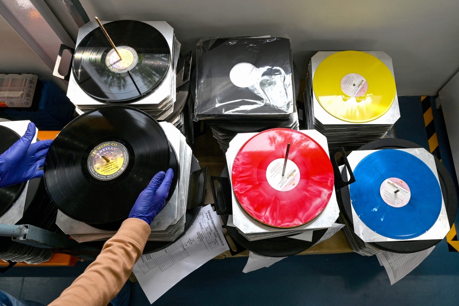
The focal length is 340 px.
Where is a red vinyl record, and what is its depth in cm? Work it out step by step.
Pixel: (279, 188)
Edges: (235, 158), (329, 198)
Span in the image = sqrt((329 - 235)^2 + (198 - 158)^2) = 102 px
Actual span: about 28.1 cm
Distance from the camera = focal length * actual span / span in the image = 340 * 28.1 / 102 = 93.7 cm
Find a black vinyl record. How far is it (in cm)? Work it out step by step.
Pixel: (106, 164)
Edges: (54, 202), (159, 125)
Span in the image = sqrt((159 - 54)^2 + (202 - 125)^2) = 130 px
Actual span: about 34.6 cm
Distance from the camera = focal length * actual span / span in the image = 340 * 34.6 / 130 = 90.5 cm
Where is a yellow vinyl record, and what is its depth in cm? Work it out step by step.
Pixel: (354, 87)
Edges: (314, 75), (394, 98)
Span in the image = sqrt((394 - 314)^2 + (98 - 75)^2) = 83 px
Actual span: about 28.6 cm
Distance from the camera = focal length * actual span / span in the image = 340 * 28.6 / 83 = 117.2 cm
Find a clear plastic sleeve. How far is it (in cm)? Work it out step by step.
Pixel: (244, 78)
Edges: (196, 81), (293, 75)
Span in the image = sqrt((293 - 196)^2 + (81 - 75)^2) = 97 px
Actual span: about 30.8 cm
Distance from the camera = focal length * actual span / span in the image = 340 * 30.8 / 97 = 108.0 cm
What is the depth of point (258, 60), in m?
1.115
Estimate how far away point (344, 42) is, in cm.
130.7
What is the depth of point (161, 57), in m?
1.063
